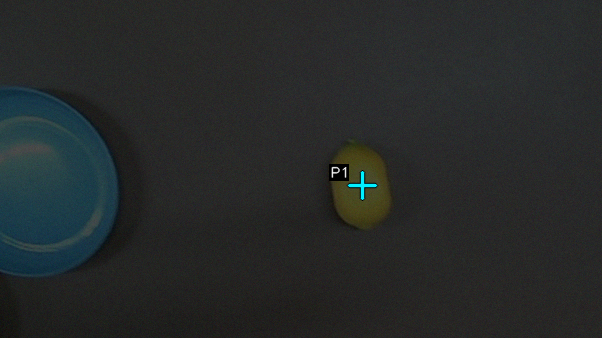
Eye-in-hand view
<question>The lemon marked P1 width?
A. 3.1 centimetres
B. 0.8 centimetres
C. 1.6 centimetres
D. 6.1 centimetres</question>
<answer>D. 6.1 centimetres</answer>
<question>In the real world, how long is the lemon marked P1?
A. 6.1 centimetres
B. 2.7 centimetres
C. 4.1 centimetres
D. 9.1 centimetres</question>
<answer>D. 9.1 centimetres</answer>
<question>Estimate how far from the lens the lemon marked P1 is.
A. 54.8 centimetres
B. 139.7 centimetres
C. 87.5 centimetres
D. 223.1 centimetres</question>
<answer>A. 54.8 centimetres</answer>
